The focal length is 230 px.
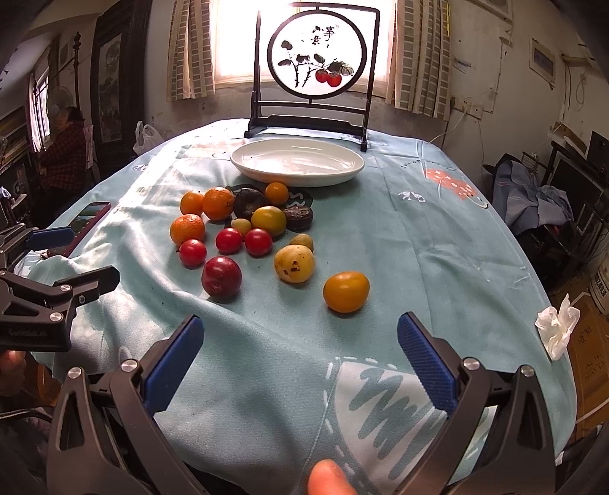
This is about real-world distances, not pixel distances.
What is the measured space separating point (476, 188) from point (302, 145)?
467 mm

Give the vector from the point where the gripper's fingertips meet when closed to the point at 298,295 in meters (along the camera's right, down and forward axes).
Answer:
(-0.004, 0.008, 0.092)

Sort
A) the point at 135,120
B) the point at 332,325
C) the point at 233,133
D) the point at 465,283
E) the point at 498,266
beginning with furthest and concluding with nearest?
the point at 135,120
the point at 233,133
the point at 498,266
the point at 465,283
the point at 332,325

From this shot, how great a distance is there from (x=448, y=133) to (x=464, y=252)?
1.141 meters

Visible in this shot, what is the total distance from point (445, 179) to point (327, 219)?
354mm

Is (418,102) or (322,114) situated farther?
(322,114)

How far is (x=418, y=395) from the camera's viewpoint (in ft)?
0.413

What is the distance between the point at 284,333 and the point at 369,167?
16.71 inches

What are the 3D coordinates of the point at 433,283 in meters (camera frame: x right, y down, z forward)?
(0.146, 0.039, 0.230)

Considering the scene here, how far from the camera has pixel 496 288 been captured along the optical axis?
0.735ft

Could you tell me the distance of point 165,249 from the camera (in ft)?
0.854

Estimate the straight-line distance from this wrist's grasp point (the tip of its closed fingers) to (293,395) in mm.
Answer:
55

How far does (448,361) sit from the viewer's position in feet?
0.217

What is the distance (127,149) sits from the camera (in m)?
1.233

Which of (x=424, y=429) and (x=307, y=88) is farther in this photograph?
(x=307, y=88)

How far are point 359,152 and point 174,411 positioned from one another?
25.60 inches

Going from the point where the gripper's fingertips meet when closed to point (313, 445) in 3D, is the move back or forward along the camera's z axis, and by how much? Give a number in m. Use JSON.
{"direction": "back", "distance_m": 0.026}

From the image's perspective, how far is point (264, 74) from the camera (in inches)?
42.13

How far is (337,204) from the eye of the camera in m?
0.352

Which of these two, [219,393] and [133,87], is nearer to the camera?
[219,393]

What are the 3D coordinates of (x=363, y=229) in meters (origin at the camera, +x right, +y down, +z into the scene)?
(0.083, -0.025, 0.307)

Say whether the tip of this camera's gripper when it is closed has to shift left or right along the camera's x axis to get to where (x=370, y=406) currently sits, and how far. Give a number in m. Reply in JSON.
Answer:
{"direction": "right", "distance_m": 0.043}

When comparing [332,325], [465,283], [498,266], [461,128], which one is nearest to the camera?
[332,325]

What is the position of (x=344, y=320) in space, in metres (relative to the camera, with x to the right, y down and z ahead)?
(0.038, 0.064, 0.200)

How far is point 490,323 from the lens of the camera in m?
0.185

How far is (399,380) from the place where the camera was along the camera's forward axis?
0.441 feet

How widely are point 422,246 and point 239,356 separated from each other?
0.255 meters
